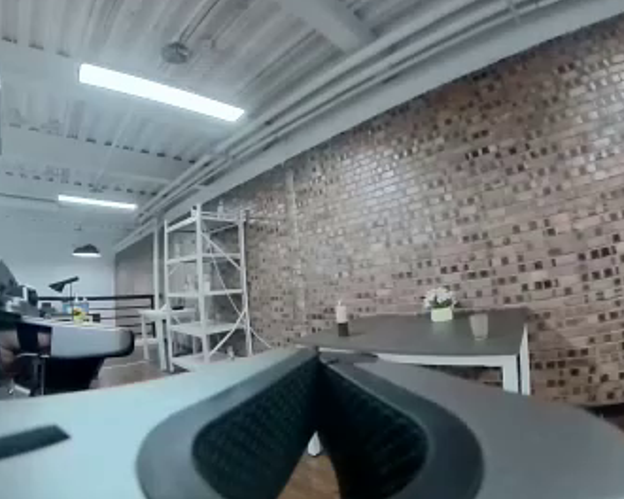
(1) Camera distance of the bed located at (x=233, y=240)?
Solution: not in frame
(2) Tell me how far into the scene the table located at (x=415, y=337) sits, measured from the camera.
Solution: approximately 1.38 m
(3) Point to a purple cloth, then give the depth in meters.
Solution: purple cloth not found
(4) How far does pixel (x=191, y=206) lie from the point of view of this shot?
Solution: approximately 4.33 m
